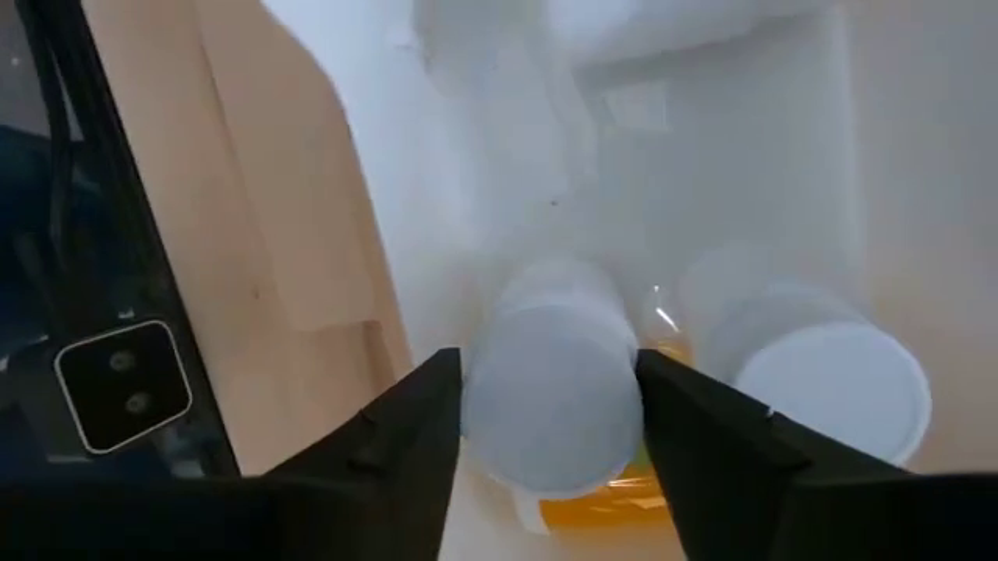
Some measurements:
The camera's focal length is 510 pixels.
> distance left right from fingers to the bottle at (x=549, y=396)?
Left 0.1 in.
